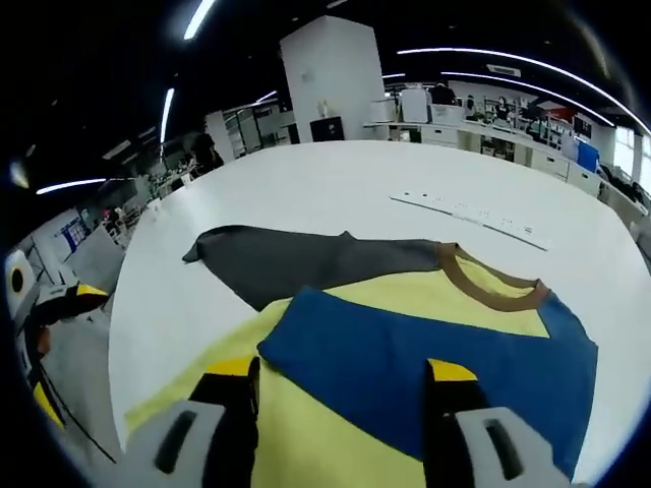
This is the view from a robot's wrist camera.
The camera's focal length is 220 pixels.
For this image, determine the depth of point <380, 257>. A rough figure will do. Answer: 0.24 metres
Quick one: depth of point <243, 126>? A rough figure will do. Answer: 4.79 metres
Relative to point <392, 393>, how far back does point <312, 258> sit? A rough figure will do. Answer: 0.14 metres
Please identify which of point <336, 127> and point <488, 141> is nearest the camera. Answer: Point <336, 127>
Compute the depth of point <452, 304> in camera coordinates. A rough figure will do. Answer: 0.17 metres
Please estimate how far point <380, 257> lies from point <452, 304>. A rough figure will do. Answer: 0.10 metres
